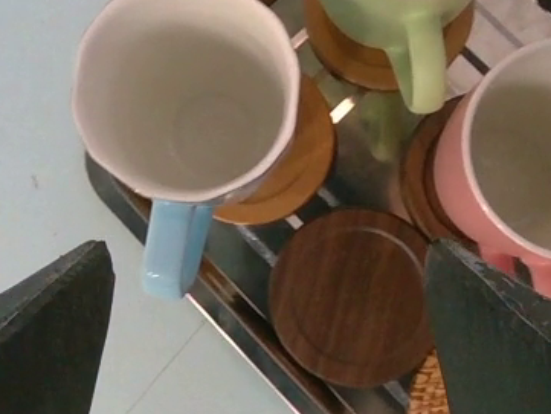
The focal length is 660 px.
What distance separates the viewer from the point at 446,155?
0.27m

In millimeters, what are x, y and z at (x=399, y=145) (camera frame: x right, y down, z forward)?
(65, -33, 349)

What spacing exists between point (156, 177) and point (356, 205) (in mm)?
136

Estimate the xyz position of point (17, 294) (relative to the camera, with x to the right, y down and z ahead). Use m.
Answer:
(-0.043, 0.014, 0.109)

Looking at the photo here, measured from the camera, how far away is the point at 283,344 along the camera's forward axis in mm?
342

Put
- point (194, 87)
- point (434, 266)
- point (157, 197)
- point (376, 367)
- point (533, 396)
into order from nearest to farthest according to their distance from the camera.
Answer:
point (533, 396) < point (434, 266) < point (157, 197) < point (194, 87) < point (376, 367)

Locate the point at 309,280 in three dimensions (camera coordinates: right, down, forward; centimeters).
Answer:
(1.7, 3.7, 33.6)

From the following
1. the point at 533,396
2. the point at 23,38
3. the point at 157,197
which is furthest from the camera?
the point at 23,38

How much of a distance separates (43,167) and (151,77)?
134 millimetres

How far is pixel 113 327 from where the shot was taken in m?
0.35

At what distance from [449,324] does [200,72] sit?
0.16 m

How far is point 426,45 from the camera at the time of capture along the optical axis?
0.825ft

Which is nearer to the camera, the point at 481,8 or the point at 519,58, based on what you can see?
the point at 519,58

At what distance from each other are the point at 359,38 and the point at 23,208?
19.9cm

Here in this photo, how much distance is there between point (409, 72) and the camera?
0.993ft

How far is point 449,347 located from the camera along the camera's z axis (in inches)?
5.23

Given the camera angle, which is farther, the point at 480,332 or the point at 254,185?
the point at 254,185

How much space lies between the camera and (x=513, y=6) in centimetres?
34.8

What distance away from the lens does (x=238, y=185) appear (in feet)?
0.73

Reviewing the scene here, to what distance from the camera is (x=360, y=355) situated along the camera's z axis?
13.09 inches

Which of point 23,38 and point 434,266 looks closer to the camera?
point 434,266

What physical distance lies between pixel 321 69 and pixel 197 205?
14.8 centimetres

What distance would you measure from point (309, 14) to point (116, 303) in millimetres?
184
